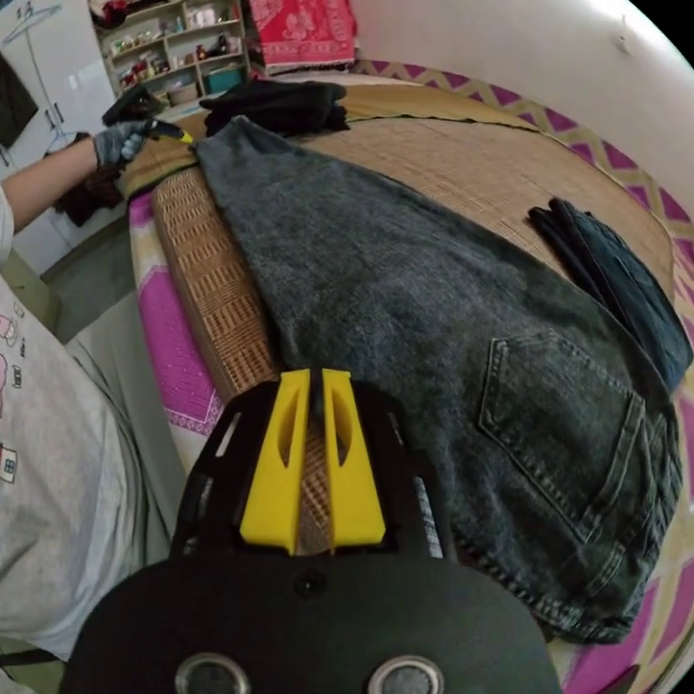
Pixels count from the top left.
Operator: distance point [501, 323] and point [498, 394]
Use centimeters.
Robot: 9.2 cm
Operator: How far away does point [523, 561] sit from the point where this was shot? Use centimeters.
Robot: 15.1 cm
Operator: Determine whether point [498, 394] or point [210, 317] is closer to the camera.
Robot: point [498, 394]
